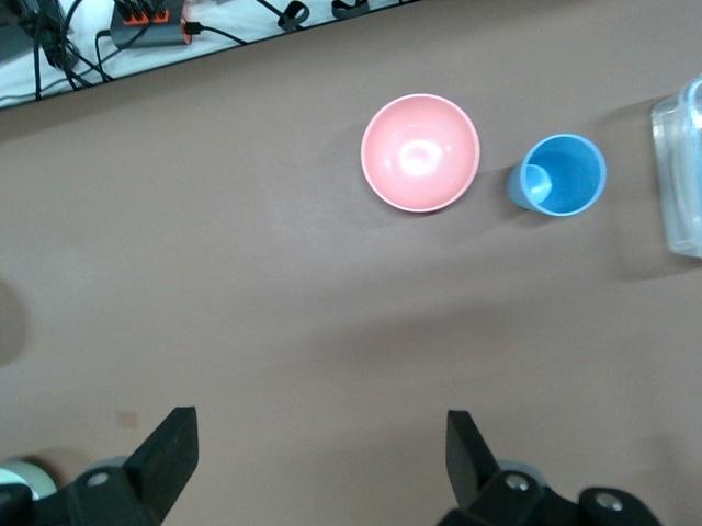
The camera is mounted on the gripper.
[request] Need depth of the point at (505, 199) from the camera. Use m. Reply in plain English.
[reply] The depth of the point at (505, 199) is 0.541 meters.
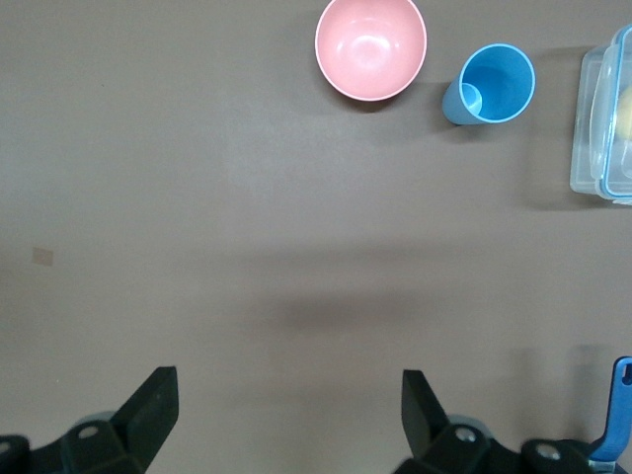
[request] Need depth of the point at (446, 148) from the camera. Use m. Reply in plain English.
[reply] The depth of the point at (446, 148) is 0.529 meters.
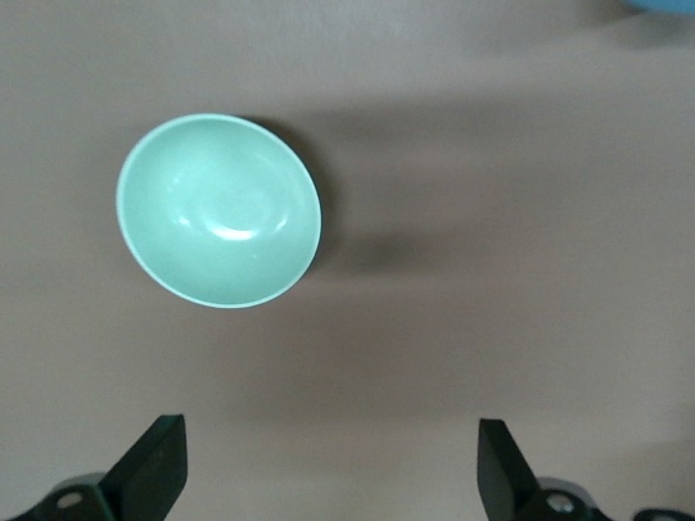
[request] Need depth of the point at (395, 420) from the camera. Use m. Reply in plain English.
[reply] The depth of the point at (395, 420) is 0.459 meters.
